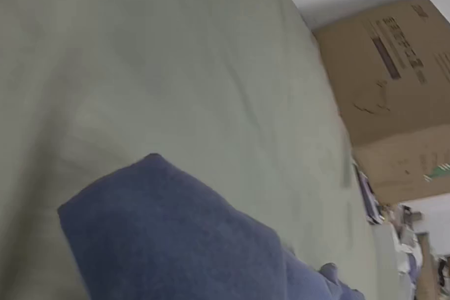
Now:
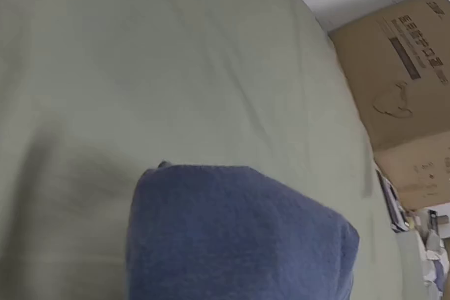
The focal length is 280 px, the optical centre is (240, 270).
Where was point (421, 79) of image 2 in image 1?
[401, 79]
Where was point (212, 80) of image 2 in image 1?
[211, 73]
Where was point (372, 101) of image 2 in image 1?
[352, 99]
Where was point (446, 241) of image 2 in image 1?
[419, 236]
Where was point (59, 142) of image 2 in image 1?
[82, 119]
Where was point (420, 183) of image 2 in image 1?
[396, 179]
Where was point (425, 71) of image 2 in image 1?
[405, 71]
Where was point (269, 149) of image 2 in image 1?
[260, 140]
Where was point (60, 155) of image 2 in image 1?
[83, 131]
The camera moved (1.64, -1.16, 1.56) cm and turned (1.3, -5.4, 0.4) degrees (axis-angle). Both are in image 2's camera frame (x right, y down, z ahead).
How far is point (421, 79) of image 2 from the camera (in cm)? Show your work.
Same point in image 1: (401, 79)
Lens distortion: too large to triangulate
Depth ~ 56.7 cm
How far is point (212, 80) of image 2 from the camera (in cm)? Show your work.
Same point in image 1: (211, 73)
Lens distortion: too large to triangulate
Depth ~ 19.1 cm
